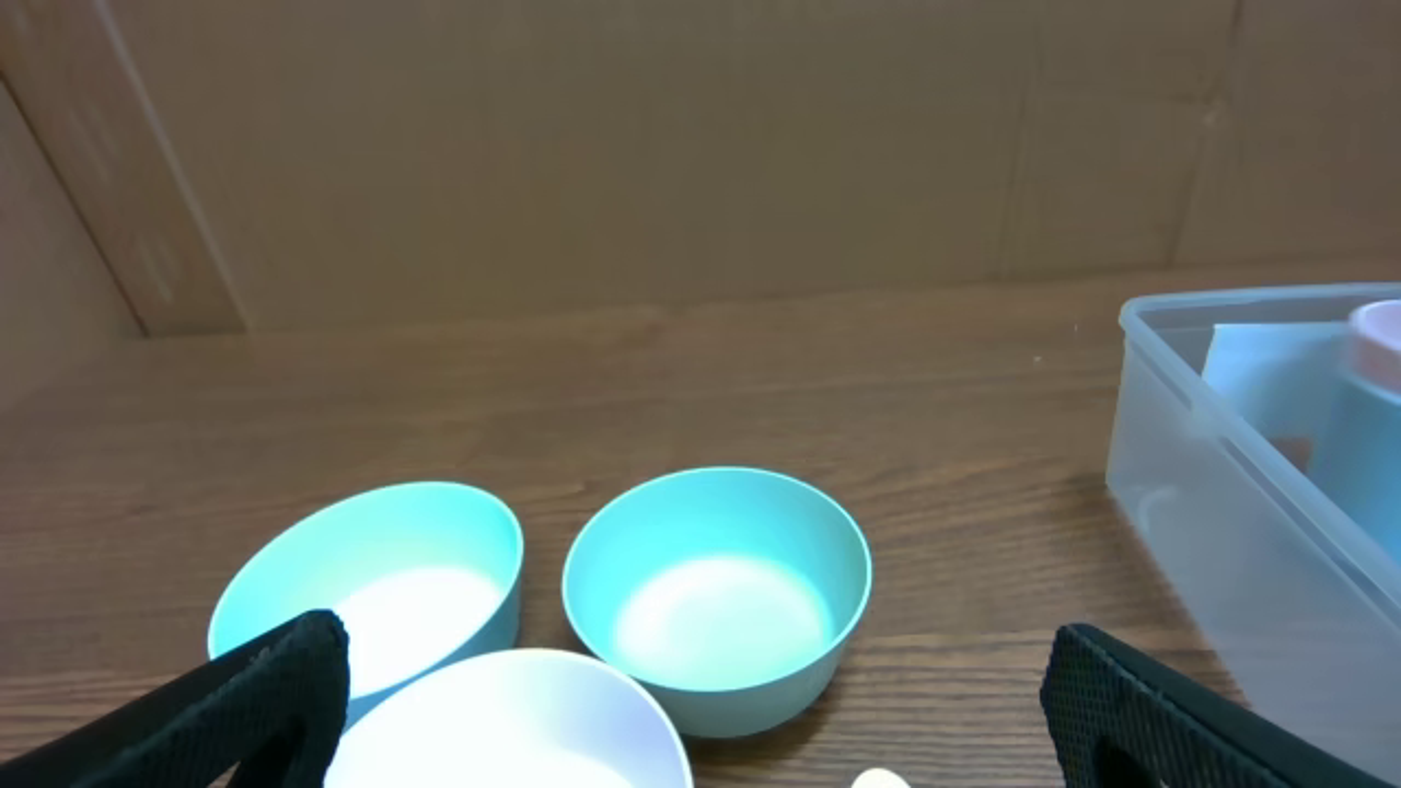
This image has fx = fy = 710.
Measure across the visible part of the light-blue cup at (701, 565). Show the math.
Physical size ≈ 11.6 cm
Opposite edges: (624, 496), (829, 681)
Size in the image = √((829 − 624)² + (681 − 496)²) = 276 px
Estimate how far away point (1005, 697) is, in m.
0.269
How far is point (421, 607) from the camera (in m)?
0.327
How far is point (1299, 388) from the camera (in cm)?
34.1
